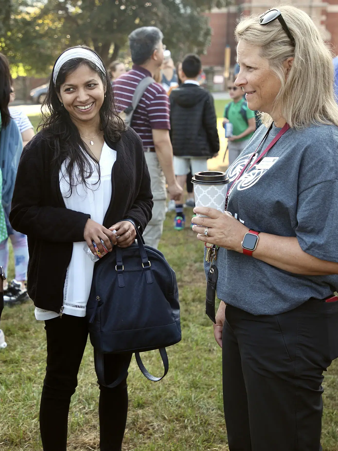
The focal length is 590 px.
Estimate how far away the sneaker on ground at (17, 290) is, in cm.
569.9
